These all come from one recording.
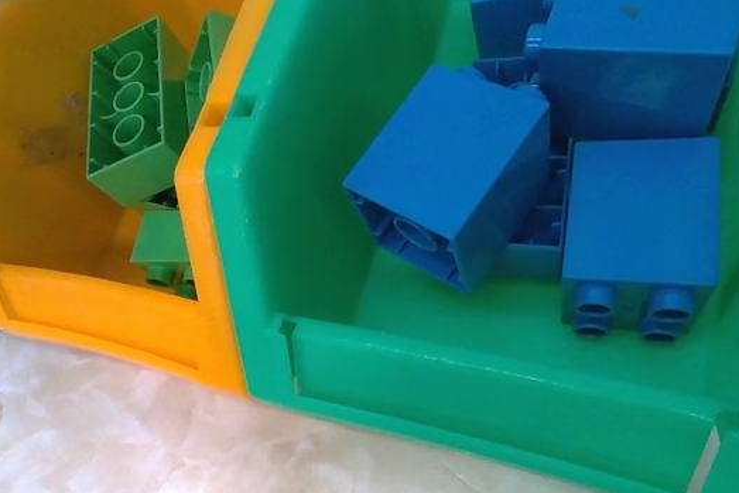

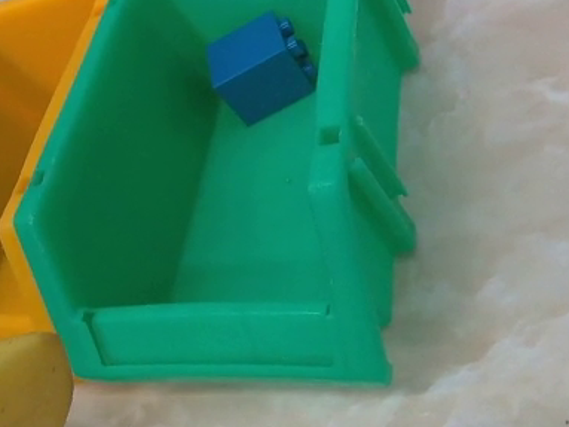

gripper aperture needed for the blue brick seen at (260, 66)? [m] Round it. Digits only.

0.05

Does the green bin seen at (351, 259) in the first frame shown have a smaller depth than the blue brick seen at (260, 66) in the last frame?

yes

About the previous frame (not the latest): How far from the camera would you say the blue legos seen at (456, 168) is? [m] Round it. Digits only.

0.12

